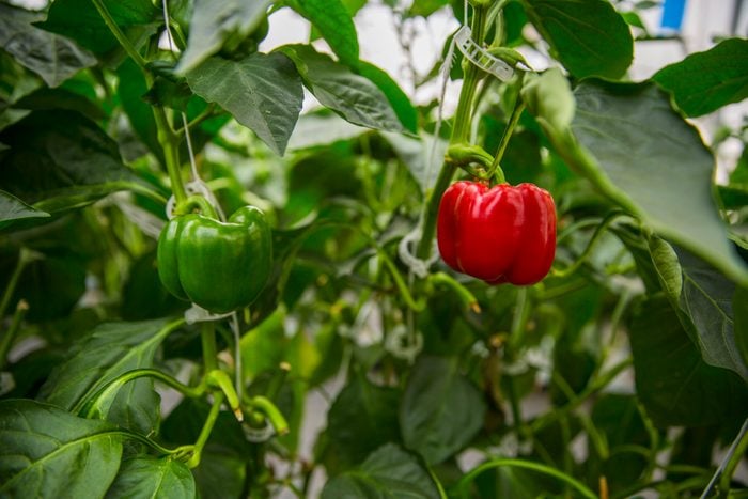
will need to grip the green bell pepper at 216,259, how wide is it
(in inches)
3.0 inches
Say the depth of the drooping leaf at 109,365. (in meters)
0.678 meters
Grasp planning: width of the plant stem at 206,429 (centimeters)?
0.6 centimeters
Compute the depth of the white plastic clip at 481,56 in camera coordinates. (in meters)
0.630 meters
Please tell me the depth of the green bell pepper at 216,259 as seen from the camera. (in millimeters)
628 millimeters
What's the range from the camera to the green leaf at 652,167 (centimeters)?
48.9 centimeters
